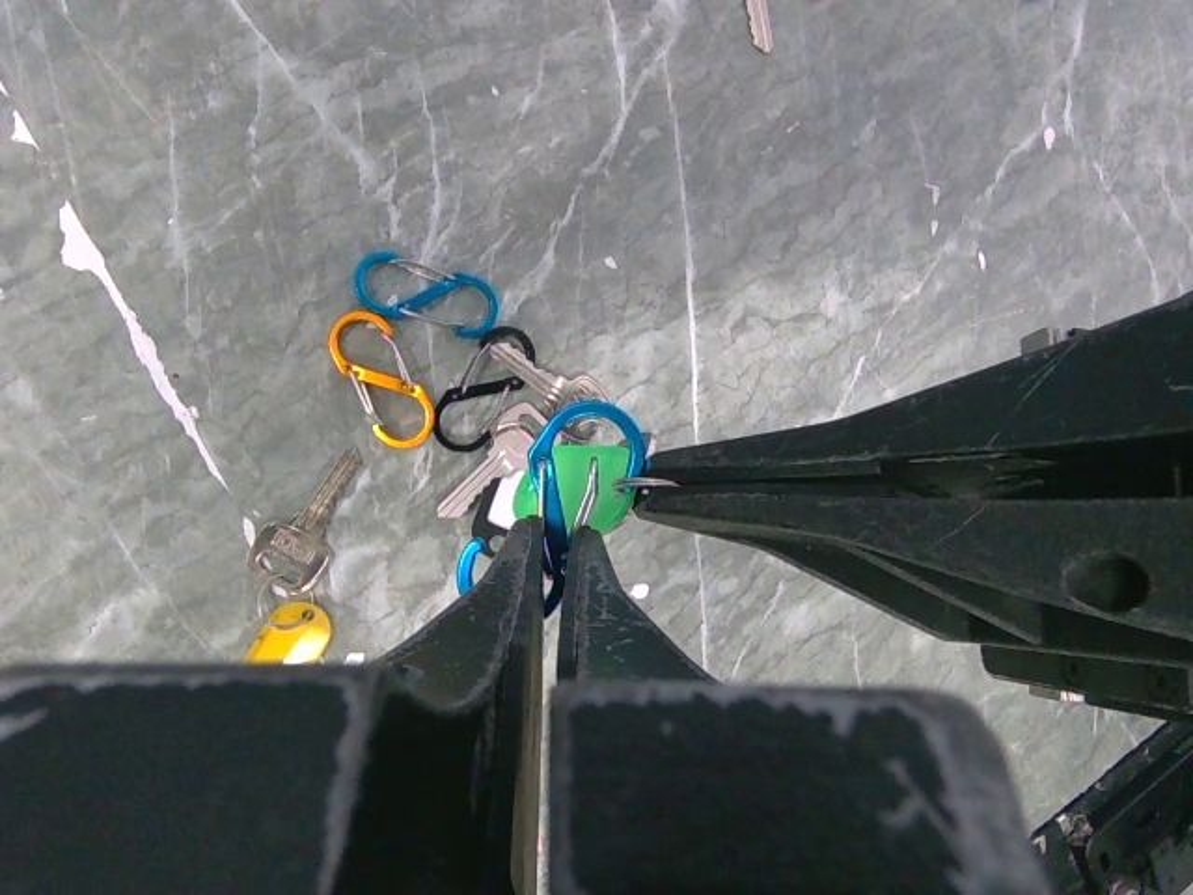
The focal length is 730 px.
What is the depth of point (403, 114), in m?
0.26
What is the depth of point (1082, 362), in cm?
10.6
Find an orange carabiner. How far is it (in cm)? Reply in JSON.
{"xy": [362, 377], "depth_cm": 25.5}
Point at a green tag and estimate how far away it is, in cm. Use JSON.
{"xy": [616, 504], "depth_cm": 14.8}
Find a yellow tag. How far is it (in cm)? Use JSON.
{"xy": [295, 634], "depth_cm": 25.2}
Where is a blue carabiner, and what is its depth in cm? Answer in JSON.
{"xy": [457, 280], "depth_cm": 26.3}
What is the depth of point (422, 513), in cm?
26.8
